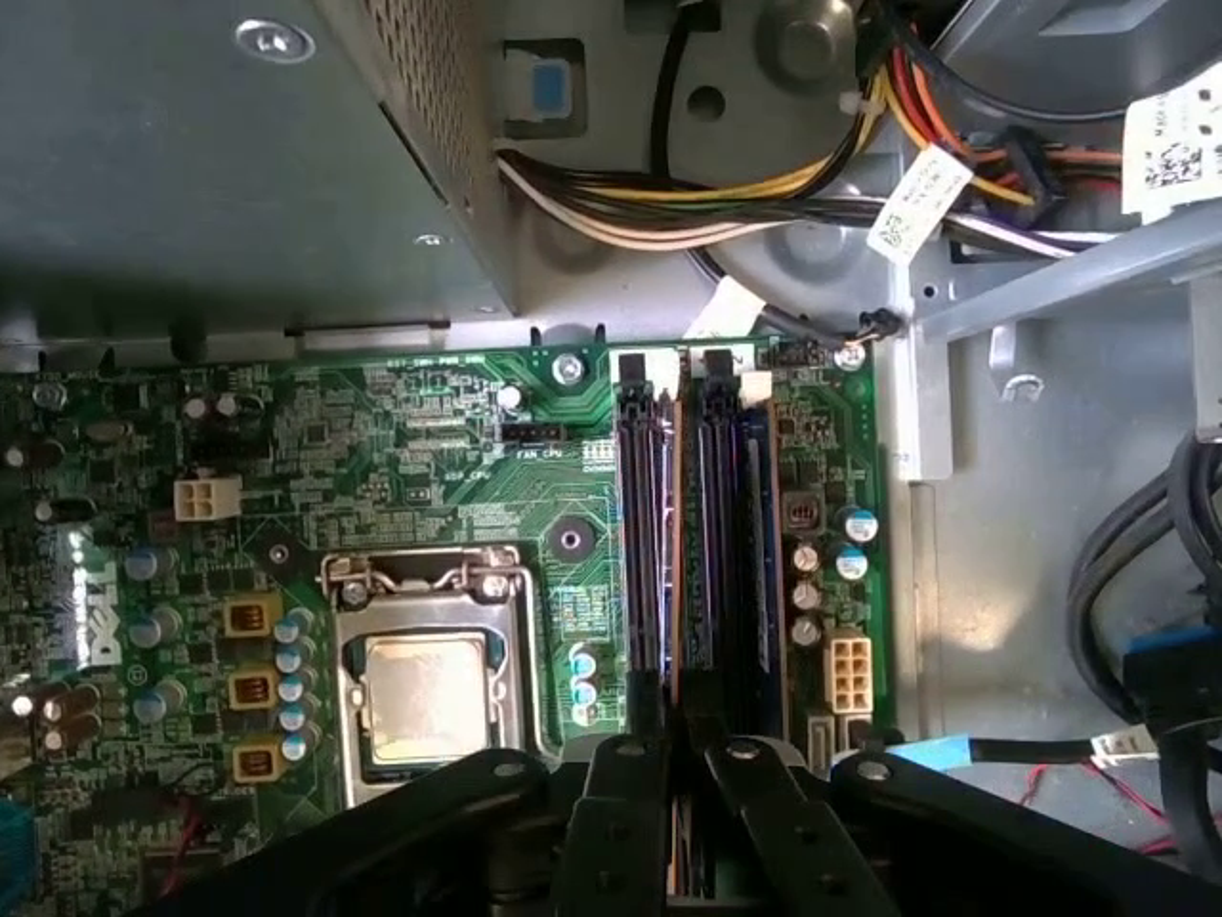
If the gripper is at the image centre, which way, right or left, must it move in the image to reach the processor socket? left
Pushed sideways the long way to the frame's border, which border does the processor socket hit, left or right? right
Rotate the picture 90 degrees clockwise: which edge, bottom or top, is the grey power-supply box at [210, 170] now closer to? top
